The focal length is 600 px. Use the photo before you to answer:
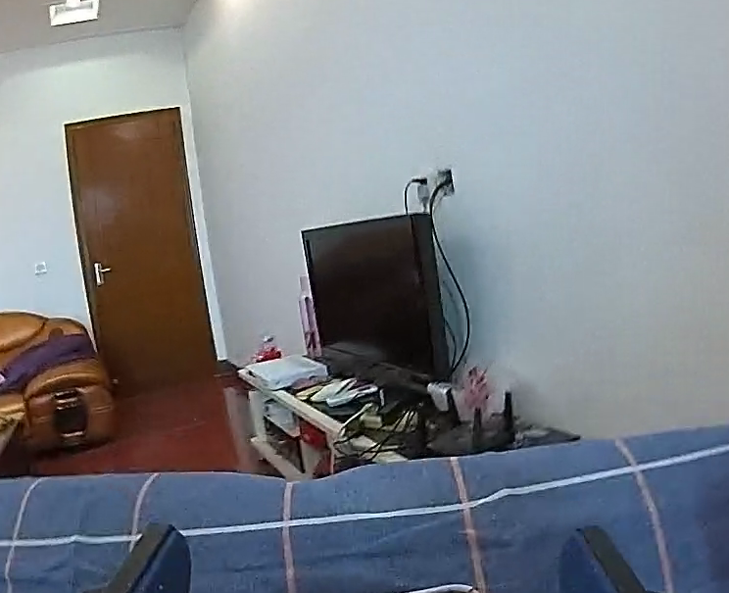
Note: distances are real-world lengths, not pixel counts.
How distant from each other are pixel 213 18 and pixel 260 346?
6.999 ft

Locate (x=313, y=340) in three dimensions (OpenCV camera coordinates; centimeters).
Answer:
(-20.7, 17.7, 242.3)

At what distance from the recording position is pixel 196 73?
4.060 metres

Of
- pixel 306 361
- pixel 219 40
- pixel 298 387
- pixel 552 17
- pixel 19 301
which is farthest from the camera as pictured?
pixel 19 301

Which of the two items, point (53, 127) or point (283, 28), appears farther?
point (53, 127)

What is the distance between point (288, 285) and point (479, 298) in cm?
149.3

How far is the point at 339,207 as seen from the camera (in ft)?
7.461

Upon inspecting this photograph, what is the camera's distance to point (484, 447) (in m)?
1.233

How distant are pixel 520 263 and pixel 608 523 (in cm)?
120.3

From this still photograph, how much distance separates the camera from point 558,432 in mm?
1334

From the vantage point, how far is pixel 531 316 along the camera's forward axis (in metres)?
1.404

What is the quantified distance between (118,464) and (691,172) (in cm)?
280.7

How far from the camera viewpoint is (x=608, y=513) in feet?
0.842

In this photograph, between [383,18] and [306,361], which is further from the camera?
[306,361]

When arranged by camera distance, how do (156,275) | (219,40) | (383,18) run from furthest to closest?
1. (156,275)
2. (219,40)
3. (383,18)

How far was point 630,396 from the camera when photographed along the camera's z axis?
115.5cm

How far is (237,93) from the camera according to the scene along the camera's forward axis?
10.594ft

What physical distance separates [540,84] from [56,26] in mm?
3824

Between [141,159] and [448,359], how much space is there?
11.185 feet

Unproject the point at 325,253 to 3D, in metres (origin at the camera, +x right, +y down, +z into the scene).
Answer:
(-0.130, -0.146, 2.028)

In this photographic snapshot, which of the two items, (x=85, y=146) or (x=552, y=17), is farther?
(x=85, y=146)

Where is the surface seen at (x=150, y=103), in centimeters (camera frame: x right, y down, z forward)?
(-161.1, -150.1, 422.8)

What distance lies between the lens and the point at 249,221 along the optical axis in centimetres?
335.8
